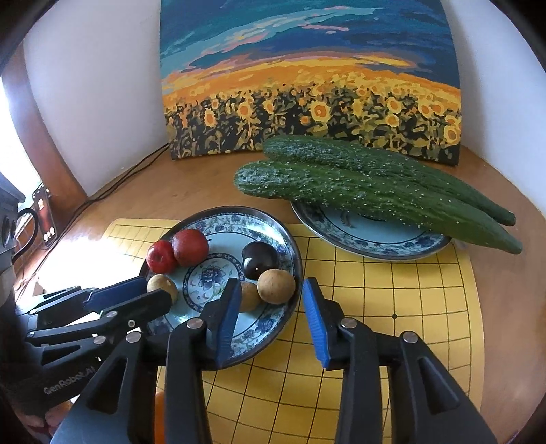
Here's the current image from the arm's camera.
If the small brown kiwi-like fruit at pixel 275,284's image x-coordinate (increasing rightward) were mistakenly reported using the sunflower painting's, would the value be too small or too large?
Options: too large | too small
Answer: too large
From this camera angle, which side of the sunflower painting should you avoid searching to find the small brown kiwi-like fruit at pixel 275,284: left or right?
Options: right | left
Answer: right
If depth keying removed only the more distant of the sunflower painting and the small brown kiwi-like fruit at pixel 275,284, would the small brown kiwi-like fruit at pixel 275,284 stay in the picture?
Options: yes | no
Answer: yes
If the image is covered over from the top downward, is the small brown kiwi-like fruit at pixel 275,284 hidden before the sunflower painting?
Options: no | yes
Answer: no
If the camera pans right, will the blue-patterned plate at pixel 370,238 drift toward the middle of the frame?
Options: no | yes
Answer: yes
